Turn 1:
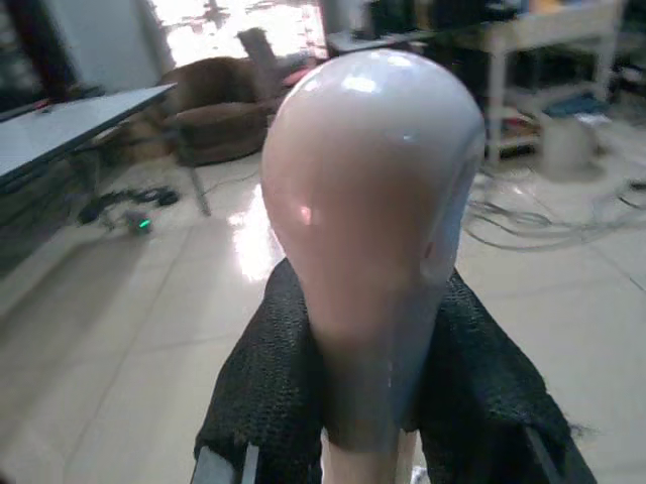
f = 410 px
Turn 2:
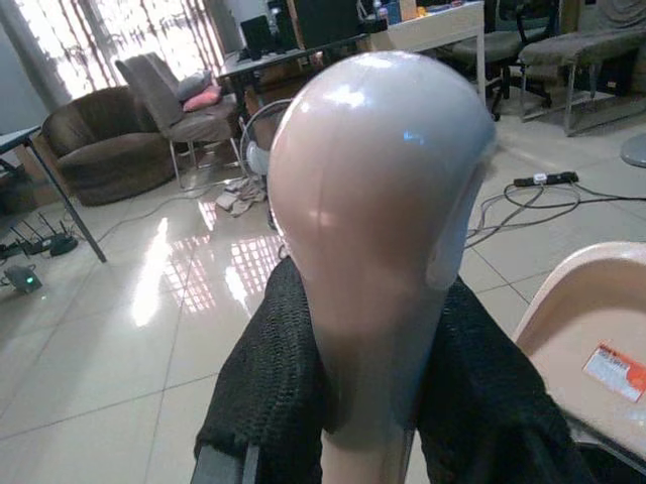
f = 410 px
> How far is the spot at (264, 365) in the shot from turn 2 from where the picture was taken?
6.1 cm
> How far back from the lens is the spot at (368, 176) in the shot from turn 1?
6.7 cm
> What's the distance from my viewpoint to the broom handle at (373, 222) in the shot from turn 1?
7.0 cm
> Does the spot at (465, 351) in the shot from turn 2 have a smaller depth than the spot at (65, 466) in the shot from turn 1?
yes
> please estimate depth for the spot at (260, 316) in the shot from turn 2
7.1 cm
